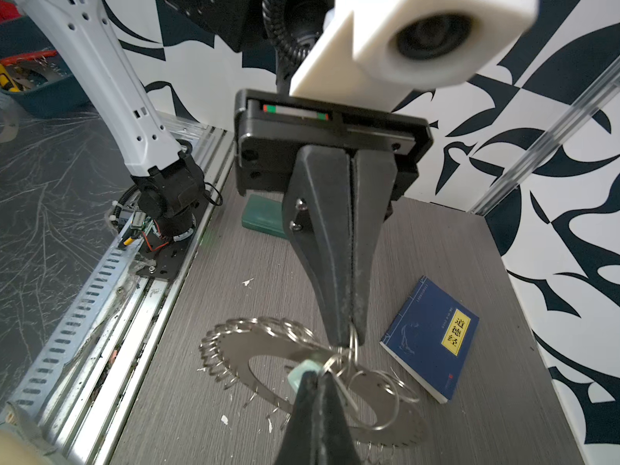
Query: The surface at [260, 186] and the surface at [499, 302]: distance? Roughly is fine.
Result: I'd say 65 centimeters.
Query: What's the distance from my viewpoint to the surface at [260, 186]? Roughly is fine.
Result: Close to 15 centimeters.
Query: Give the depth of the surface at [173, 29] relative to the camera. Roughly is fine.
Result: It's 55 centimeters away.
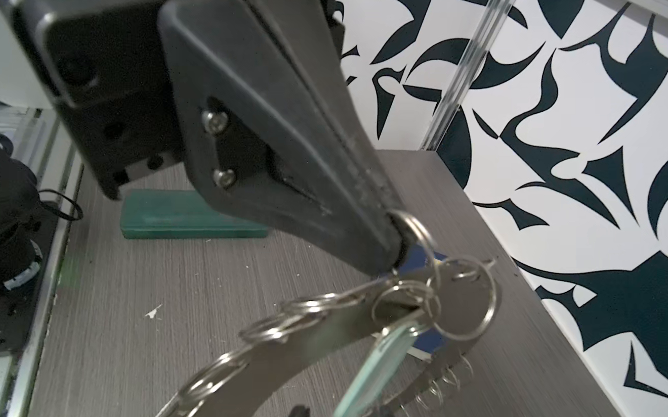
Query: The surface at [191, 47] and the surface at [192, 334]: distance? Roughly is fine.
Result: I'd say 39 centimeters.
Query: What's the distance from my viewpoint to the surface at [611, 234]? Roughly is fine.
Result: Close to 52 centimeters.
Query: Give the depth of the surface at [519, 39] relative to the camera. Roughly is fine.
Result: It's 67 centimeters away.
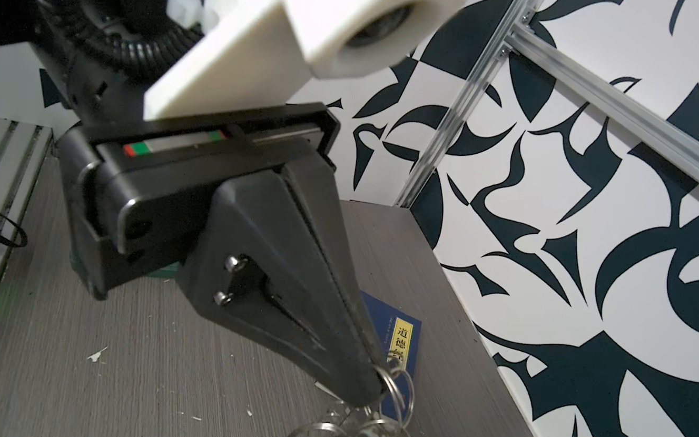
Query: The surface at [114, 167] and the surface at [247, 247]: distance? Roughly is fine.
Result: I'd say 4 centimeters.
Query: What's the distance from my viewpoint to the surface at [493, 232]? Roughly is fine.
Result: Close to 71 centimeters.
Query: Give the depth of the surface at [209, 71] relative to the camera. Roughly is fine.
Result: It's 10 centimeters away.
